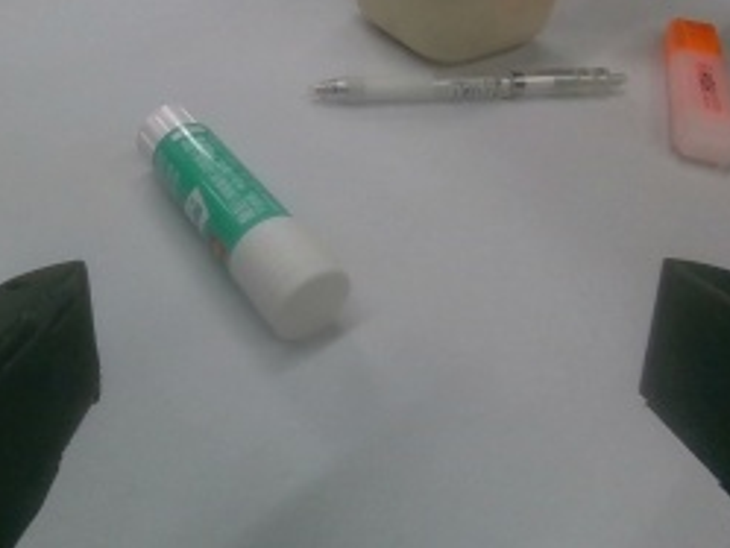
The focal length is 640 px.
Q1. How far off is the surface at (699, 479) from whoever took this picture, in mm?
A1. about 172 mm

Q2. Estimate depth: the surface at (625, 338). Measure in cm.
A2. about 20.1 cm

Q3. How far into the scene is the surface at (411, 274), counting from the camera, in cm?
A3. about 21.0 cm

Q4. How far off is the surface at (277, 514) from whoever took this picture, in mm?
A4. about 151 mm

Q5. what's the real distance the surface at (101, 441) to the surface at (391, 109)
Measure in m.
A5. about 0.183 m

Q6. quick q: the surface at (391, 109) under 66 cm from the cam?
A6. yes

